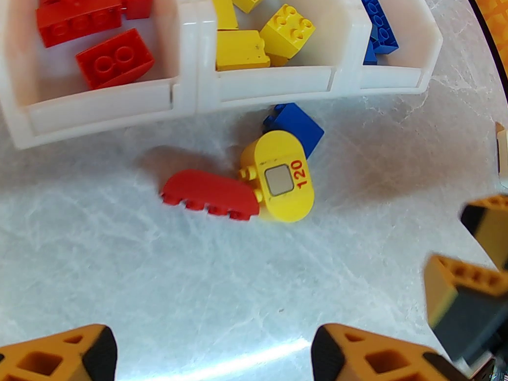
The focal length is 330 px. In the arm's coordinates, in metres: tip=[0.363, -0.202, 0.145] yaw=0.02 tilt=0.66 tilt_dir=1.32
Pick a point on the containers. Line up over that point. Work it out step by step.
Containers: pixel (188, 97)
Going straight down, the gripper lands at: (149, 269)
Gap right in the image: about 0.018 m
Gap up in the image: about 0.109 m
Image right, in the arm's axes = (cos(yaw), sin(yaw)) = (cos(0.02), sin(0.02)) = (1.000, 0.020)
Image up, in the arm's axes = (-sin(yaw), cos(yaw)) = (-0.020, 1.000)
Move = gap right * image right + gap up * image up = 0.018 * (1.000, 0.020) + 0.109 * (-0.020, 1.000) = (0.016, 0.109) m
New position = tip + move = (0.363, -0.202) + (0.016, 0.109) = (0.379, -0.093) m
Length of the move = sqrt(0.016^2 + 0.109^2) = 0.110 m
Lined up before moving (within 0.02 m)? 0.110 >= 0.02, so no
